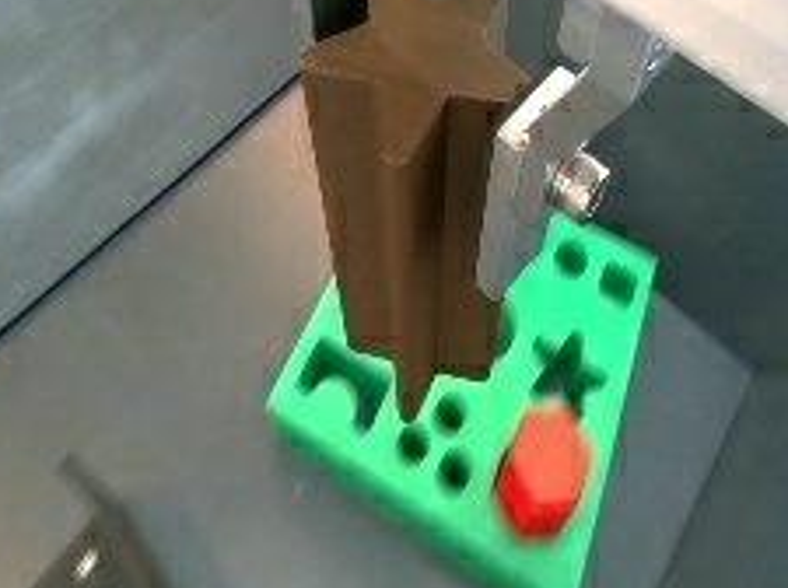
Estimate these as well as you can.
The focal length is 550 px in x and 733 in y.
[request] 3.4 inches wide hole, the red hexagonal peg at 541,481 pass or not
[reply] Yes
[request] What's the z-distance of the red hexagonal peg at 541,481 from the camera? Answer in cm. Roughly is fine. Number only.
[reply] 32
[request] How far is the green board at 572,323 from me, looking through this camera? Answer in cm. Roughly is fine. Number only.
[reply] 42
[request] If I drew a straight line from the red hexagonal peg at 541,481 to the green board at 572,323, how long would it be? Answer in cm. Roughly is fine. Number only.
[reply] 13
